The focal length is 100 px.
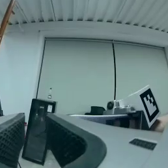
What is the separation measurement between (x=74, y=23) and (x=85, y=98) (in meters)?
1.767

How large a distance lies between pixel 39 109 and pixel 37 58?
1197 millimetres

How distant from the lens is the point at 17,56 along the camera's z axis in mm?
1891

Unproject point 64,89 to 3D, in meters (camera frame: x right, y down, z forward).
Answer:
(-0.410, 0.127, 2.207)

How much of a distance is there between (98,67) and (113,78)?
44.1 centimetres

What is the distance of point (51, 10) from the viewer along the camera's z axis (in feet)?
5.584

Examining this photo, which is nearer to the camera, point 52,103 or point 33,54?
point 52,103

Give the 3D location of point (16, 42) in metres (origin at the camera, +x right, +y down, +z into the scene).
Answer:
(-1.611, -1.047, 1.909)

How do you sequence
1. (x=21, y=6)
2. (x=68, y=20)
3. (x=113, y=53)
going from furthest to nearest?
(x=113, y=53) → (x=68, y=20) → (x=21, y=6)

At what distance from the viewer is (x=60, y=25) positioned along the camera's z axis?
2097 mm

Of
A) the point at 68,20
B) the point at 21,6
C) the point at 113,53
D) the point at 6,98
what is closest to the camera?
the point at 21,6

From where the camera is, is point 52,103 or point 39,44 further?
point 39,44

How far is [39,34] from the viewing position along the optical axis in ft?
6.740

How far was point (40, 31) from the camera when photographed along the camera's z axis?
203.8 cm

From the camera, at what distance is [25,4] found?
1.361 m

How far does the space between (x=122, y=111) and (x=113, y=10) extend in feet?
7.784

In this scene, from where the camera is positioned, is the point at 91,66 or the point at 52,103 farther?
the point at 91,66

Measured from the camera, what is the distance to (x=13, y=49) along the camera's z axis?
187.9cm

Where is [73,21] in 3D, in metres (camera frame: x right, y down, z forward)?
(-0.144, -1.498, 2.157)

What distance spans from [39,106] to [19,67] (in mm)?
1172

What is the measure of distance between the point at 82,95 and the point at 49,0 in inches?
82.81

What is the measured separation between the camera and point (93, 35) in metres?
2.338

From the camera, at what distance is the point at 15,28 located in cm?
186.5
